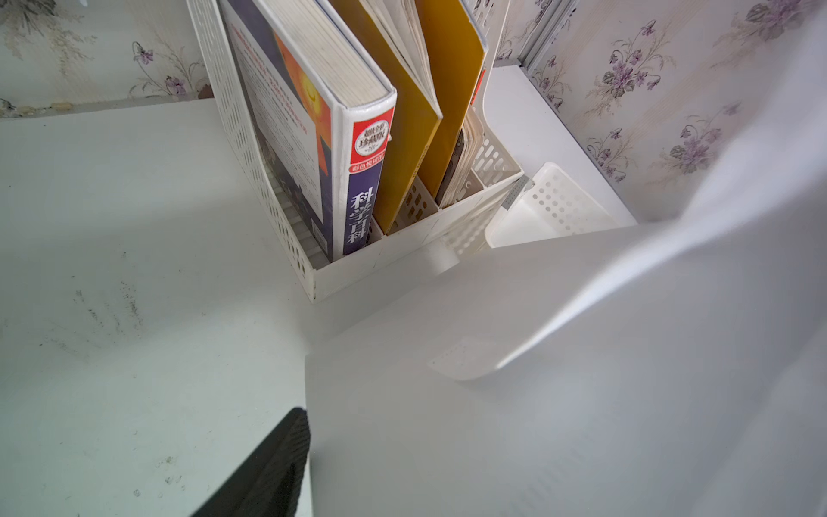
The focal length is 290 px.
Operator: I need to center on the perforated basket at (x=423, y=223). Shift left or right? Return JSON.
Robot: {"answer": "right"}
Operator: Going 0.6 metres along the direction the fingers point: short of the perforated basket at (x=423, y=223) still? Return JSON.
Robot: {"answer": false}
